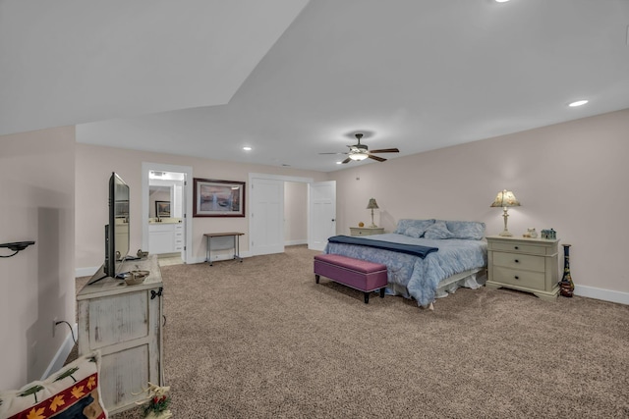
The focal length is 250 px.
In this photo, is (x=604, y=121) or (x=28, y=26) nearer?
(x=28, y=26)

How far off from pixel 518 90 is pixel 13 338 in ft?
13.6

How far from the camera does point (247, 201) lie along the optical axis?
6.18 meters

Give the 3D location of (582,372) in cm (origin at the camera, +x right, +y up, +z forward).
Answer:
(188, -114, 179)

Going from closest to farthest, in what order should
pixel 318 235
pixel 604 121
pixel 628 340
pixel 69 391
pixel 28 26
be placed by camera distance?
pixel 28 26 < pixel 69 391 < pixel 628 340 < pixel 604 121 < pixel 318 235

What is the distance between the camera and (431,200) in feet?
16.5

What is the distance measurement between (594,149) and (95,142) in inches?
291

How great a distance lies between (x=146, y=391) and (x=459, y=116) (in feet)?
12.9

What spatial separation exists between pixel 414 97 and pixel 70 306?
3736mm

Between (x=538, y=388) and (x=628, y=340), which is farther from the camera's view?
(x=628, y=340)

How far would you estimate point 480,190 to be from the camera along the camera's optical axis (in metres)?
4.31

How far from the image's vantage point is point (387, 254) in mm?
3369

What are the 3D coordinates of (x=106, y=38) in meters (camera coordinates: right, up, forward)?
(-0.65, 0.53, 0.79)

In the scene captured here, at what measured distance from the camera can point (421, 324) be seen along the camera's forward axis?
2.53 metres

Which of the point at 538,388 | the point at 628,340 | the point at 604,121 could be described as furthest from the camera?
the point at 604,121

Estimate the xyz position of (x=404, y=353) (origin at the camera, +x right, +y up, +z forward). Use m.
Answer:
(0.71, -1.15, 2.02)

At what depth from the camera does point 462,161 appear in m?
4.54

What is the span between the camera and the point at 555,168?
3516mm

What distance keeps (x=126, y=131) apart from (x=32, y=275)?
9.68 ft

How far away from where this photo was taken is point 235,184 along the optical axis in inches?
237

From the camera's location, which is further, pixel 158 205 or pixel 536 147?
pixel 158 205

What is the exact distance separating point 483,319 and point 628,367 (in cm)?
95

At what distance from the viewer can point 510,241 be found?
3.47 m
